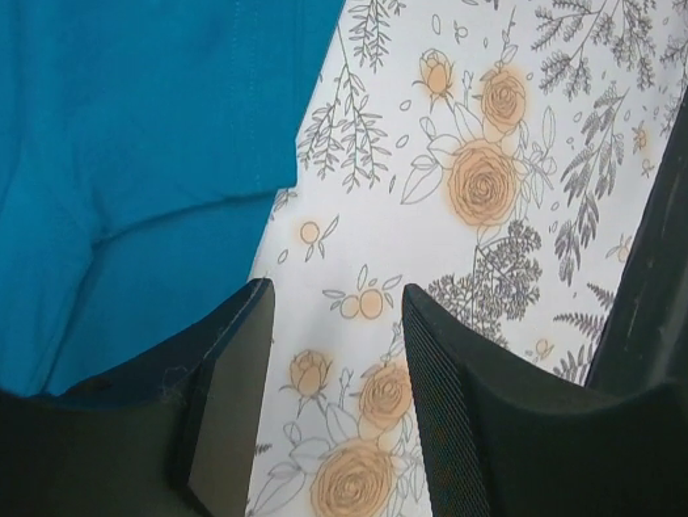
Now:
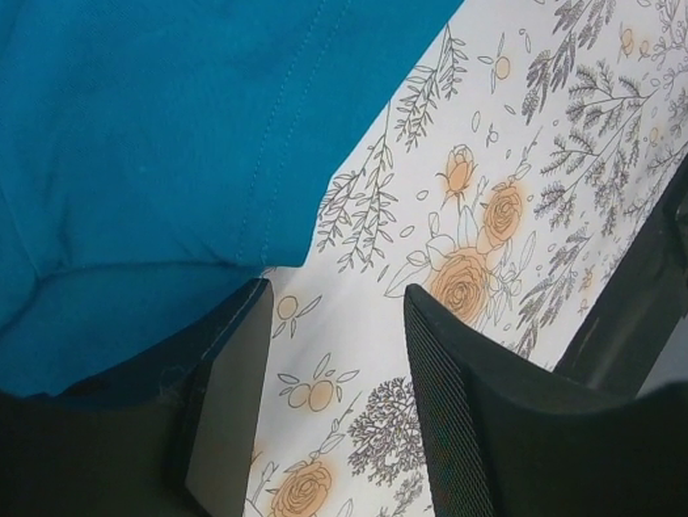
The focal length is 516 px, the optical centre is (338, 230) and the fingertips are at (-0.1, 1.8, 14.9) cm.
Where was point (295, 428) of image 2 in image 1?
[356, 336]
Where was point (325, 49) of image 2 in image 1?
[257, 10]
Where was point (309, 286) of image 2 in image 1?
[324, 210]
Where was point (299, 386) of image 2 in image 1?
[347, 298]
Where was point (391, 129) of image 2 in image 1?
[350, 57]
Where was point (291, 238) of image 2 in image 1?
[277, 165]
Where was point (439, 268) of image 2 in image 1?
[451, 166]
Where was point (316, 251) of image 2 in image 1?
[318, 178]
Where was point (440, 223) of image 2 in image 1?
[435, 125]
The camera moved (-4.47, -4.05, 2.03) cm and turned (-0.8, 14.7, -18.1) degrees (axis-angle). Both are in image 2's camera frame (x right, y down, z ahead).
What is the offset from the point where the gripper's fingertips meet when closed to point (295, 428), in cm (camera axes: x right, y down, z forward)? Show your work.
In image 1: (356, 336)
Lens distortion: small
Corrected for the turn = (356, 336) rotated by (0.8, -14.7, 18.1) degrees = (190, 311)
Parallax in y = 311 - 428 = -117 px
Pixels from centre = 311 - 230 = 81 px
Depth = (focal length * move down - pixels from centre * move ahead) / parallax = (516 * (-4.05) - 81 * 2.03) / (-117) = (-2089.8 - 164.43) / (-117) = -2254.23 / (-117) = 19.3 cm
Right of the camera = (x - centre x) * depth / focal length = (295 - 338) * 19.3 / 516 = -1.6 cm
Down from the camera = (y - centre y) * depth / focal length = (428 - 230) * 19.3 / 516 = 7.4 cm
Offset = (right, down, depth) - fingertips = (-1.6, 7.4, 19.3) - (-0.1, 1.8, 14.9) = (-1.5, 5.6, 4.4) cm
If I closed now, would that point be between the fingertips? no
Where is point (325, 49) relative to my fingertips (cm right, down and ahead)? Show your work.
In image 1: (257, 10)
Lens distortion: small
Corrected for the turn = (257, 10) rotated by (0.8, -14.7, 18.1) degrees = (195, -48)
Parallax in x = 195 - 325 = -130 px
Pixels from centre = 195 - 338 = -143 px
Depth = (focal length * move right - pixels from centre * move ahead) / parallax = (516 * (-4.47) - (-143) * 2.03) / (-130) = (-2306.52 - (-290.29)) / (-130) = -2016.23 / (-130) = 15.5 cm
Right of the camera = (x - centre x) * depth / focal length = (325 - 338) * 15.5 / 516 = -0.4 cm
Down from the camera = (y - centre y) * depth / focal length = (49 - 230) * 15.5 / 516 = -5.4 cm
Offset = (right, down, depth) - fingertips = (-0.4, -5.4, 15.5) - (-0.1, 1.8, 14.9) = (-0.3, -7.2, 0.6) cm
If I closed now, would that point be between the fingertips? no
